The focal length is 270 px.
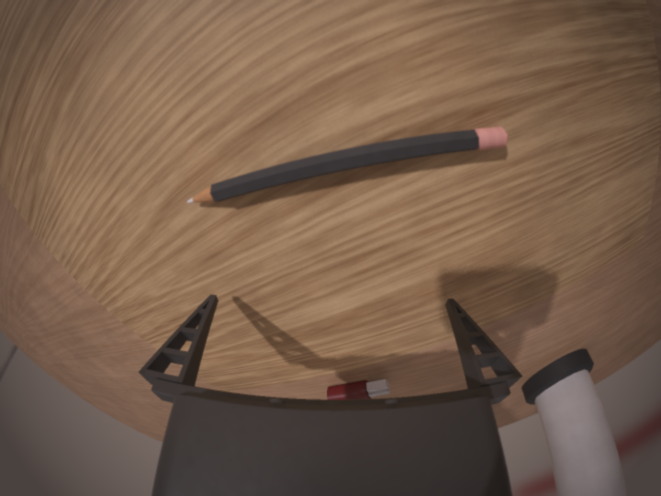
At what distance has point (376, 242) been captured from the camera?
109 millimetres

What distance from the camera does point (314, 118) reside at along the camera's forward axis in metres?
0.079

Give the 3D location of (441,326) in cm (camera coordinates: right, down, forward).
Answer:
(6.3, 4.5, 14.4)

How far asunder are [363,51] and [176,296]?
14.3 centimetres

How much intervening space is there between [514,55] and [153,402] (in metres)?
0.473

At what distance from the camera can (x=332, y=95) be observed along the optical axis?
0.075 meters

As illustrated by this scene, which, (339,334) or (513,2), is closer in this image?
(513,2)

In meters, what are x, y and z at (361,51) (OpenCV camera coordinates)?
(0.009, -0.057, 0.066)

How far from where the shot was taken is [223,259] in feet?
0.380

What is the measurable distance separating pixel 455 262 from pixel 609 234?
10.8cm

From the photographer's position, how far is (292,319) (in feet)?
0.461

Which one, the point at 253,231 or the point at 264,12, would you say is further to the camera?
the point at 253,231

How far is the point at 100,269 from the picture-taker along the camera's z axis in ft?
0.408

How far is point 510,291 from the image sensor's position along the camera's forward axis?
0.127 m

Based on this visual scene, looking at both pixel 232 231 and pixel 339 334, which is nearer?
pixel 232 231

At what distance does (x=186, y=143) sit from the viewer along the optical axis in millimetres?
83

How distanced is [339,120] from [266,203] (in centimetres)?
4.0
